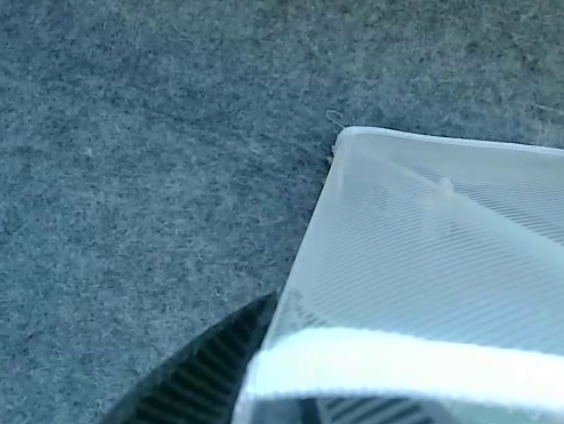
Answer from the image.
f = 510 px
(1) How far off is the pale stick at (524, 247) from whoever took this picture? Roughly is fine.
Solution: 24 cm
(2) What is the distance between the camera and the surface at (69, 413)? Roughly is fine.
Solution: 26 cm
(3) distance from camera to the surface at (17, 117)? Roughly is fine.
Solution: 29 cm
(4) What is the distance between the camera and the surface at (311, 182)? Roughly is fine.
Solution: 27 cm
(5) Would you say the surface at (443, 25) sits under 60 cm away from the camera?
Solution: yes
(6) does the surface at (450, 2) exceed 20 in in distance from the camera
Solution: no
